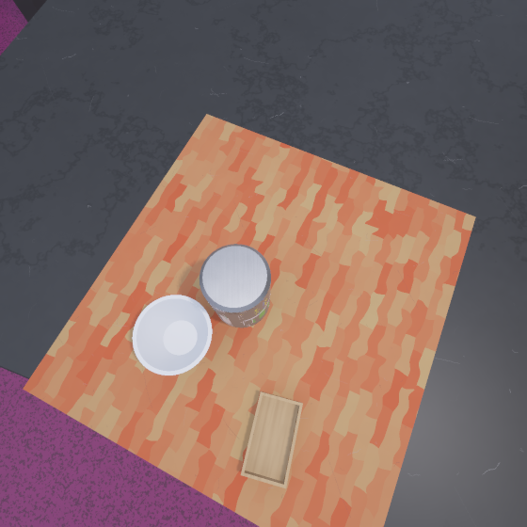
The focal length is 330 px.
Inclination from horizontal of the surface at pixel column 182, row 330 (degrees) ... 0
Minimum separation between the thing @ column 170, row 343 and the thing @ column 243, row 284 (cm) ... 0.8
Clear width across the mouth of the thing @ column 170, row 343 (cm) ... 8.3
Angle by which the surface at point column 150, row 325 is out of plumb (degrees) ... 28
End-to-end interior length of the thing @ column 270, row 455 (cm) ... 8.1
